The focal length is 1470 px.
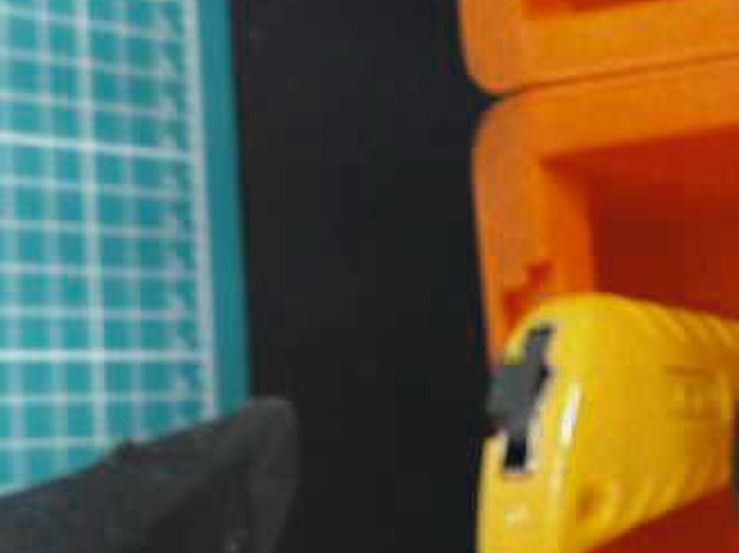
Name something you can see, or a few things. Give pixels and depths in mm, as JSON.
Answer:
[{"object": "cutter", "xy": [617, 431], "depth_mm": 190}]

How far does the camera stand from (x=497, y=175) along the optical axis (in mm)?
218

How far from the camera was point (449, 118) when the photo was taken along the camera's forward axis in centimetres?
40.0

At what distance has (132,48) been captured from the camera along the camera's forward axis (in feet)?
1.13

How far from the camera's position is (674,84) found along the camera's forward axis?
0.682 ft

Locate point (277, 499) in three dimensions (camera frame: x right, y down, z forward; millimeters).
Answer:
(-9, 21, 142)

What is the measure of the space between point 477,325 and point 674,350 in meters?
0.19

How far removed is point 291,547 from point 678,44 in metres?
0.19

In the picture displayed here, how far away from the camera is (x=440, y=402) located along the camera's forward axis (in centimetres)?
38.8

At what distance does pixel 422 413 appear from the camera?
384mm

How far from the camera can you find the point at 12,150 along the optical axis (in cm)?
32.5

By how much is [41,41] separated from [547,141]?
15.5 cm

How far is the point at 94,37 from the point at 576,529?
0.20m

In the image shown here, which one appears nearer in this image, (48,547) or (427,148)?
(48,547)

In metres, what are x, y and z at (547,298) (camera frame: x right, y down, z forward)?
(0.026, 0.003, 0.214)

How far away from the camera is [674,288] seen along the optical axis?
0.27m

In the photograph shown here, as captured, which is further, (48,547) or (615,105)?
(615,105)

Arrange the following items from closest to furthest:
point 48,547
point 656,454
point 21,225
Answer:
1. point 48,547
2. point 656,454
3. point 21,225
